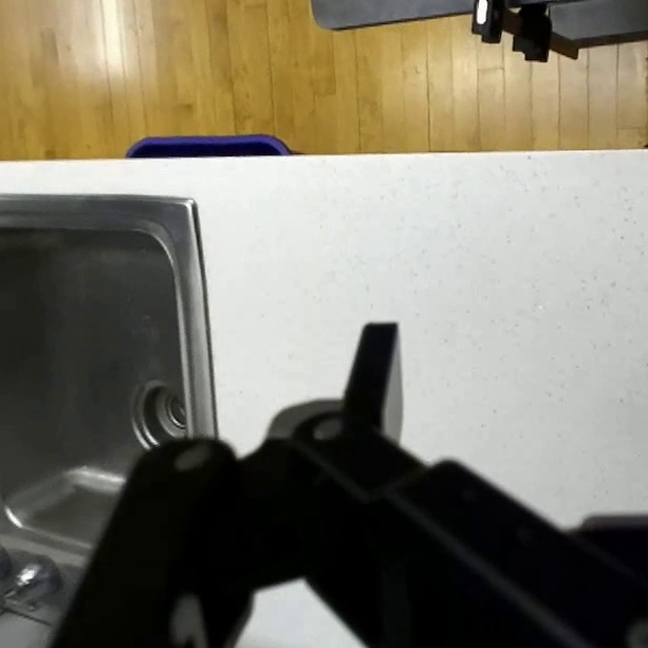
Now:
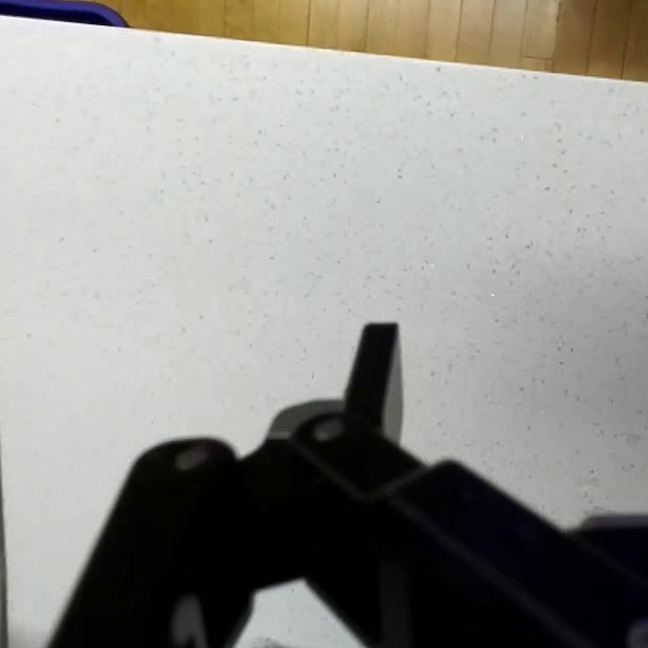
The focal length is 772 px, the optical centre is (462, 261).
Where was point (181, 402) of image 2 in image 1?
hidden
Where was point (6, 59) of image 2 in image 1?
[218, 188]
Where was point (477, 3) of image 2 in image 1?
[572, 87]
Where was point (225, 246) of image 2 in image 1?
[382, 309]
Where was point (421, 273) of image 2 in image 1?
[532, 314]
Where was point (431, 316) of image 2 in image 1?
[544, 347]
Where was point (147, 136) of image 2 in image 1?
[320, 232]
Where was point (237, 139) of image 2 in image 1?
[385, 226]
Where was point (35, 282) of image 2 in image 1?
[244, 351]
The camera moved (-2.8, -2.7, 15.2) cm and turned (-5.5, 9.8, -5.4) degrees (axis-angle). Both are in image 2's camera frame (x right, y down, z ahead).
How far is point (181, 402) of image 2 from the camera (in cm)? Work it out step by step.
Match in image 1: hidden, so can't triangulate
Depth ~ 61.7 cm
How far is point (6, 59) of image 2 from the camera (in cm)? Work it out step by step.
Match in image 1: (218, 188)
Lens distortion: small
With the camera's turn undone = (218, 188) rotated by (5.5, -9.8, 5.4) degrees = (70, 73)
Shift in x = 70 - 6 = 64 px
Pixels from centre = 70 - 462 = -392 px
Depth = (focal length * move right - pixels from centre * move ahead) / shift = (772 * (-2.8) - (-392) * 15.2) / 64 = (-2161.6 - (-5958.4)) / 64 = 3796.8 / 64 = 59.3 cm
